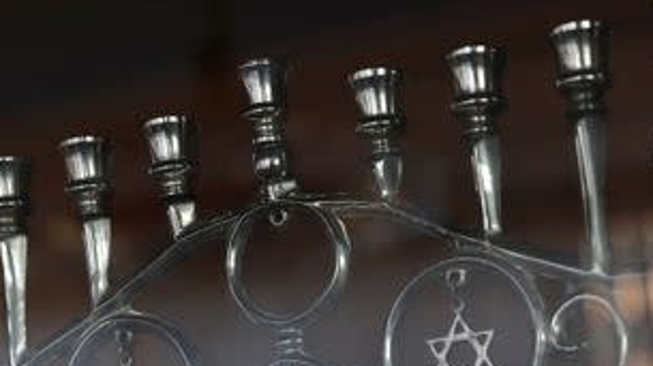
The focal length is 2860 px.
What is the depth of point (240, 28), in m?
0.906
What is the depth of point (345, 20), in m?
0.890
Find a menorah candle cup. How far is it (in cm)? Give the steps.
Position in the image: (587, 125)
Endpoints: (576, 20), (600, 272)
Size in pixels = √((600 − 576)² + (272 − 20)²) = 253 px
Real size ≈ 6.9 cm
Distance = focal length × real size / size in pixels = 2860 × 6.9 / 253 = 78.0 cm
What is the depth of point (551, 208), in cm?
86.8
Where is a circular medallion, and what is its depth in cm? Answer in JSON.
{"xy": [463, 345], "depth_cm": 87.8}
